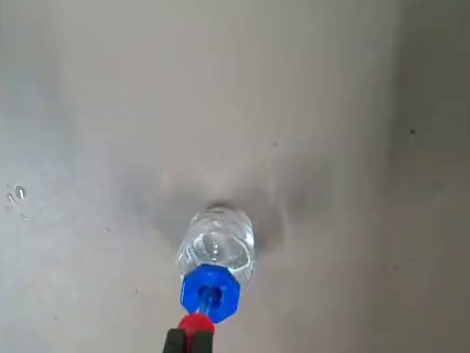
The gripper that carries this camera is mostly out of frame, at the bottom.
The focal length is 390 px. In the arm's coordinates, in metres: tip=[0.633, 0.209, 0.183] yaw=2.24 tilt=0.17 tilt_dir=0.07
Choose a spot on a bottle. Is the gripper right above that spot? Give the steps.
Bottle: pixel (217, 251)
Spot straight below the gripper: (210, 276)
Gap right in the picture ≈ 0.001 m
Gap up in the picture ≈ 0.004 m
Picture right, in the arm's axes = (cos(yaw), sin(yaw)) = (cos(2.24), sin(2.24)) = (-0.620, 0.784)
Picture up, in the arm's axes = (-sin(yaw), cos(yaw)) = (-0.784, -0.620)
Move = gap right · picture right + gap up · picture up = 0.001 · (-0.620, 0.784) + 0.004 · (-0.784, -0.620) = (-0.004, -0.002) m
New position = tip + move = (0.633, 0.209) + (-0.004, -0.002) = (0.629, 0.207) m
Distance to move = √((-0.004)² + (-0.002)²) = 0.004 m
Lined up (within 0.02 m)? 0.004 < 0.02, so yes
